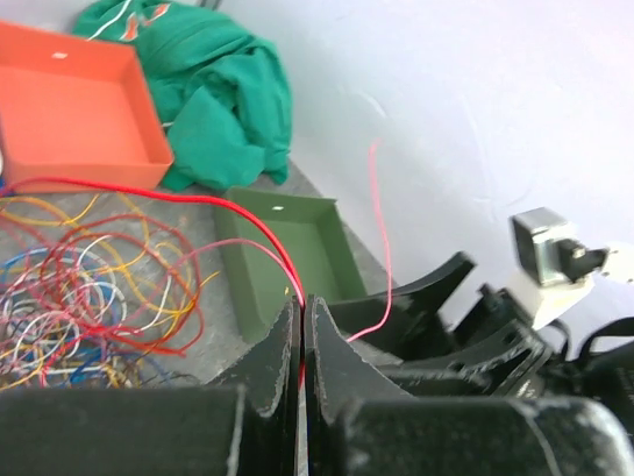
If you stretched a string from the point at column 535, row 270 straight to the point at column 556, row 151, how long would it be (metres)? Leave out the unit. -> 0.408
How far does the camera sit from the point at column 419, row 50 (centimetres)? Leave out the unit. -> 66.9
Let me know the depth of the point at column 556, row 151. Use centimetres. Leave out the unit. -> 61.8
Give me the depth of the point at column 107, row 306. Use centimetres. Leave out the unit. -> 48.8
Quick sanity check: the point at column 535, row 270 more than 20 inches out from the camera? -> nope
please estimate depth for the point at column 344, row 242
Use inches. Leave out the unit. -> 27.0
